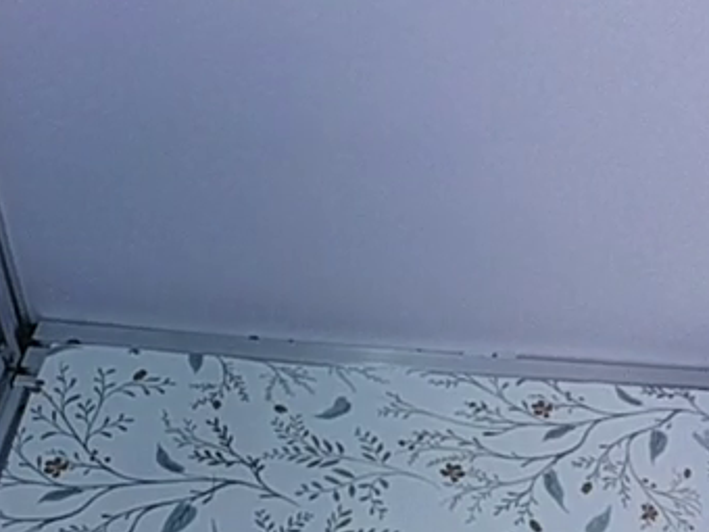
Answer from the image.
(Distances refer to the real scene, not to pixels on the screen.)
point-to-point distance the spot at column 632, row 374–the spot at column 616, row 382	2.0 cm
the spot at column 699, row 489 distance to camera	46.0 cm
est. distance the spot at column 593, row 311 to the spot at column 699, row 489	15.7 cm
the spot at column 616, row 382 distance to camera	53.1 cm
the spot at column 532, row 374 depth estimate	52.7 cm
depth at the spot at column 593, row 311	53.1 cm
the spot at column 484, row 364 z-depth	52.7 cm
